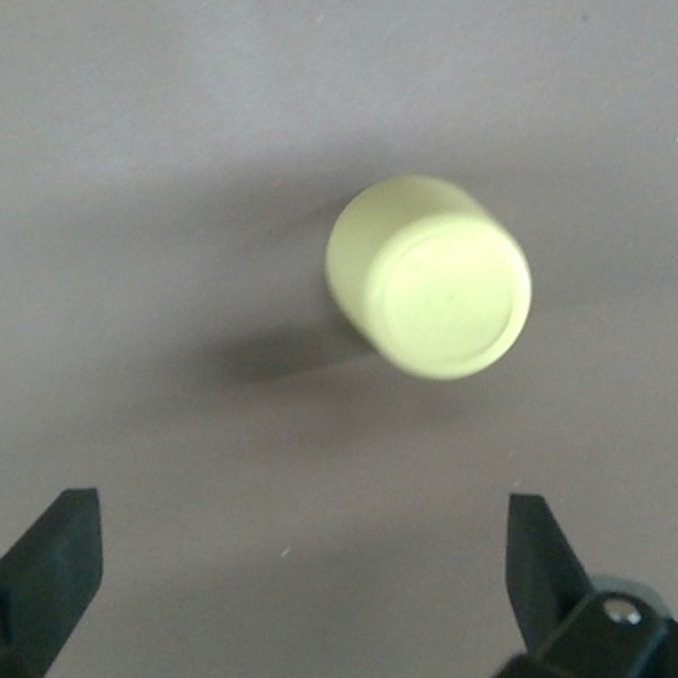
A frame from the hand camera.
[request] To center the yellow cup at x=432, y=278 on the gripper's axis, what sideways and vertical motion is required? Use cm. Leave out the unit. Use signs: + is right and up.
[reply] +3.6, +4.5
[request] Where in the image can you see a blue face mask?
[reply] not visible
